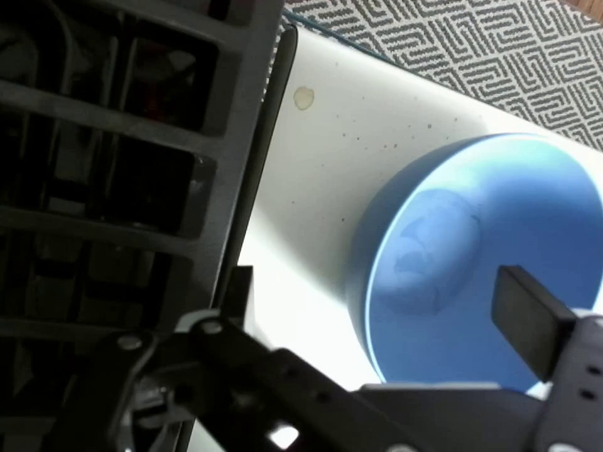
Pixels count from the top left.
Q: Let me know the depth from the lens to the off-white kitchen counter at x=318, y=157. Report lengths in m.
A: 0.277 m.
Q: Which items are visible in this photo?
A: Blue bowl, black rack or crate, white surface, patterned textile, gripper.
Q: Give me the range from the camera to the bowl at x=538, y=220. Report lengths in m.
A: 0.305 m.
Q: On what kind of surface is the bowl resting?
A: The bowl is resting on a white surface with small dark specks.
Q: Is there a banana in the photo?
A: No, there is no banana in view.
